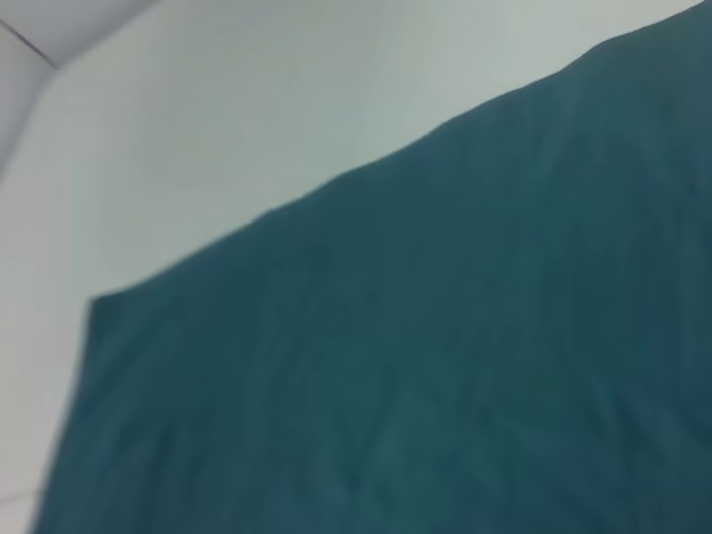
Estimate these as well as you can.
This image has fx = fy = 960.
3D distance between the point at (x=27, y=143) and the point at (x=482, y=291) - 0.718m
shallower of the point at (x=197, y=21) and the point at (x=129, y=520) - The point at (x=129, y=520)
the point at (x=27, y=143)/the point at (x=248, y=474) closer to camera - The point at (x=248, y=474)
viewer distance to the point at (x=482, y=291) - 0.467m
